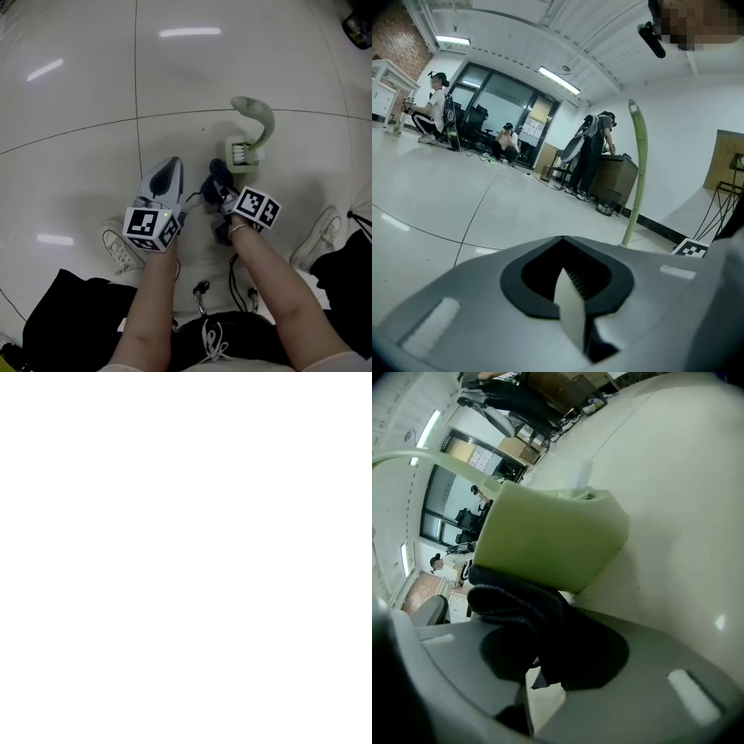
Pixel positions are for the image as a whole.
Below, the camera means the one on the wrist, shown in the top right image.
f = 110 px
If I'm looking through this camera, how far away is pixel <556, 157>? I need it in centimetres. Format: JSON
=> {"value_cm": 305.3}
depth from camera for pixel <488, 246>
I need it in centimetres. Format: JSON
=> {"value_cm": 21.1}
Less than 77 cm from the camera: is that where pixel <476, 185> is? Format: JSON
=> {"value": true}
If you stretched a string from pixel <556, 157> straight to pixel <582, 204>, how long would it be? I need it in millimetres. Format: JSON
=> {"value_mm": 2162}
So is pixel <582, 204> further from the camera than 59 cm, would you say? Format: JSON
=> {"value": true}
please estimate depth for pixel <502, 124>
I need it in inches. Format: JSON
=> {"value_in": 109.7}
